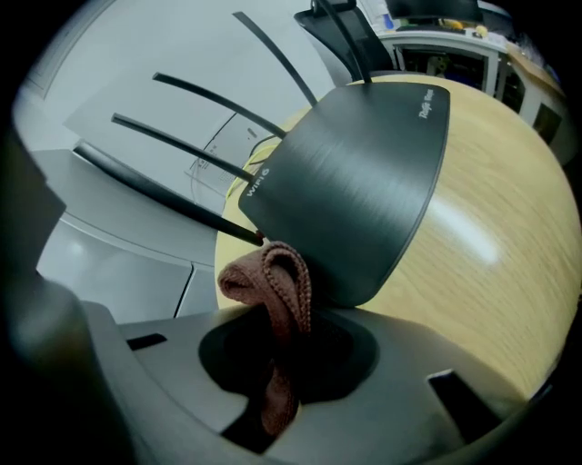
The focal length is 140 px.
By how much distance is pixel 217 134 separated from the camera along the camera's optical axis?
15.75 inches

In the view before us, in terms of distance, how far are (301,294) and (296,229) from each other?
0.148 feet

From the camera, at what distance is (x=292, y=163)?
12.9 cm

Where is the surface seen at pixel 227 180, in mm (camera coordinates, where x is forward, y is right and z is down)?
(535, -284, -213)

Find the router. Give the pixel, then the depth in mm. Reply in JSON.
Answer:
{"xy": [356, 177], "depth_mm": 87}

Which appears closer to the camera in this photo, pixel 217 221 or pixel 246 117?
pixel 217 221

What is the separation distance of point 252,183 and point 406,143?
0.518 feet

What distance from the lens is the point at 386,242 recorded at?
65mm

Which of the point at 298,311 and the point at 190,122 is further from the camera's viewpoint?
the point at 190,122

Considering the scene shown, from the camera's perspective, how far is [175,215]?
1.895 ft

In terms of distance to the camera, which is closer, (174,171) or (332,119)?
(332,119)

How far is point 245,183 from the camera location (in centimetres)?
27.2

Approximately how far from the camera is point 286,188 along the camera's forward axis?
0.120 metres

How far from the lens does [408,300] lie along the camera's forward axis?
0.077m

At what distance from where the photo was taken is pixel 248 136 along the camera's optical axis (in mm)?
456

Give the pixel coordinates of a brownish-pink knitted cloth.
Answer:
(275, 288)

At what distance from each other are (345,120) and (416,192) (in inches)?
4.22

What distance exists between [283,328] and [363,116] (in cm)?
19.3

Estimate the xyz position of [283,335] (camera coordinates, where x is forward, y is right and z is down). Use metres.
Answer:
(0.076, -0.007, 0.070)
